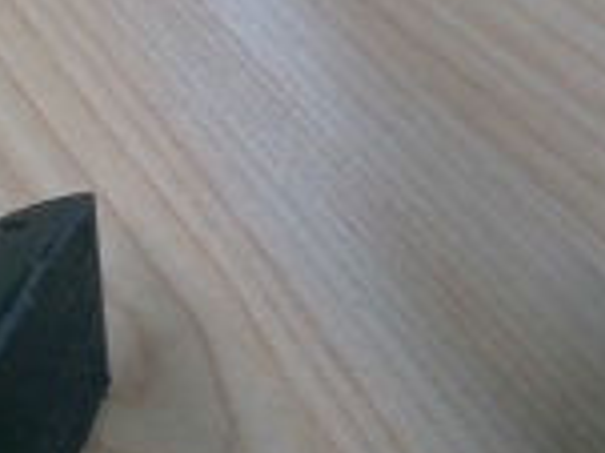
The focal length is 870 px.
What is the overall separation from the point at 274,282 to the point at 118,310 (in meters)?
0.020

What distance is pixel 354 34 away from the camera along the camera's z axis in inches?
5.03

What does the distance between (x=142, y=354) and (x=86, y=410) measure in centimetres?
1.3

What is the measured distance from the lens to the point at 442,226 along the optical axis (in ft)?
0.370

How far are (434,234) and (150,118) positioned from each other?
0.140 feet

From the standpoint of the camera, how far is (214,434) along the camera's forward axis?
3.97 inches

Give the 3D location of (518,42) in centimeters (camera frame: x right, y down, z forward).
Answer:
(3.2, -2.7, 12.7)

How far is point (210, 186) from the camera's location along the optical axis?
0.116 metres

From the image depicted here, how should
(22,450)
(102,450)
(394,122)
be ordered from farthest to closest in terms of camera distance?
(394,122) > (102,450) > (22,450)

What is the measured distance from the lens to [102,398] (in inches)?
4.01

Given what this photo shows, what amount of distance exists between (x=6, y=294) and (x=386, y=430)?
49 mm

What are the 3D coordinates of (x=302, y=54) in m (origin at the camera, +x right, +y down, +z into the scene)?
(0.000, -0.025, 0.126)

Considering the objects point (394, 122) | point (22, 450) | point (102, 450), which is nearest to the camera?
point (22, 450)

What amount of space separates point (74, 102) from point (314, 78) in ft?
0.112

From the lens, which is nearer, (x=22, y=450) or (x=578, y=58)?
(x=22, y=450)

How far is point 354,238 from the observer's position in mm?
112

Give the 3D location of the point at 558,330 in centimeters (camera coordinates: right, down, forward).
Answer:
(3.1, 1.3, 10.6)

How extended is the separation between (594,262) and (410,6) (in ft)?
0.157

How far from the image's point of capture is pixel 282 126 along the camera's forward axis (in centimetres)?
12.0

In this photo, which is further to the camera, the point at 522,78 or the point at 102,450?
the point at 522,78

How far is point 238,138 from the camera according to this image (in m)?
0.119

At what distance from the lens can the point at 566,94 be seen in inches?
4.81
